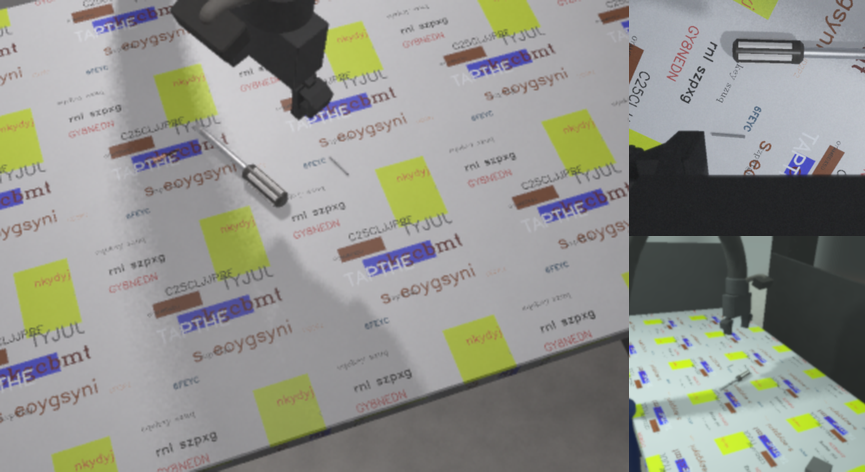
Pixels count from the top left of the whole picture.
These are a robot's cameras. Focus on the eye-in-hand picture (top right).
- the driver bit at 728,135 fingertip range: 16.9 cm.
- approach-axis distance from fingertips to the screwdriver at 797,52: 13.8 cm.
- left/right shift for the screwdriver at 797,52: 0.5 cm right.
